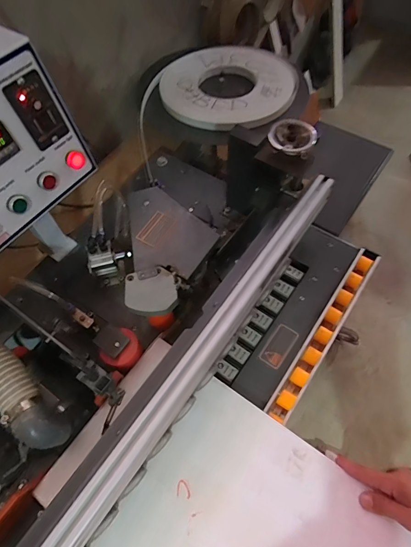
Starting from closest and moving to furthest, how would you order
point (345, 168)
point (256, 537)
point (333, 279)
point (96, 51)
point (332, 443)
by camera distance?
1. point (256, 537)
2. point (333, 279)
3. point (345, 168)
4. point (96, 51)
5. point (332, 443)

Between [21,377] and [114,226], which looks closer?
[21,377]

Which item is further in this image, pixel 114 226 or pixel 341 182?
pixel 341 182

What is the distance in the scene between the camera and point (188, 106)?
935mm

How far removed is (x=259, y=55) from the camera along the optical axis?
40.92 inches

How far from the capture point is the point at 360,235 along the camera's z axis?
161.5 centimetres

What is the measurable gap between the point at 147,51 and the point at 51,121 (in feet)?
2.305

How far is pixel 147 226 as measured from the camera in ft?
2.121

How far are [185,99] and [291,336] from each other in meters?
0.686

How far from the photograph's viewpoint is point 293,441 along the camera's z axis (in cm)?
53.3

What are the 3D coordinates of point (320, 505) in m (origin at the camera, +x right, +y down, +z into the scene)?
(0.159, 0.323, 0.494)

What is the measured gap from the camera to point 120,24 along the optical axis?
1.031m

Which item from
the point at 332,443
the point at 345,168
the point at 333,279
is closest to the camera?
the point at 333,279

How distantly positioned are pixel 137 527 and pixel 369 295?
128.4cm

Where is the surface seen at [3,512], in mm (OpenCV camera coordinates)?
(-273, 325, 482)

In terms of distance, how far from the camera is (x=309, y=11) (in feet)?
5.476

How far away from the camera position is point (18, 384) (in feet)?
1.640

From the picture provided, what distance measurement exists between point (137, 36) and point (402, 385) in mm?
1462

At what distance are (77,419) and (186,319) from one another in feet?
0.799

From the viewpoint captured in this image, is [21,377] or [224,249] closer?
[21,377]

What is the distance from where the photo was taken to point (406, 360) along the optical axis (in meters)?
1.312

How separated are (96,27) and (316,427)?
147.5 cm

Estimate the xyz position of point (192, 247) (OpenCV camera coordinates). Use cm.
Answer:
(-2.2, -4.6, 61.9)
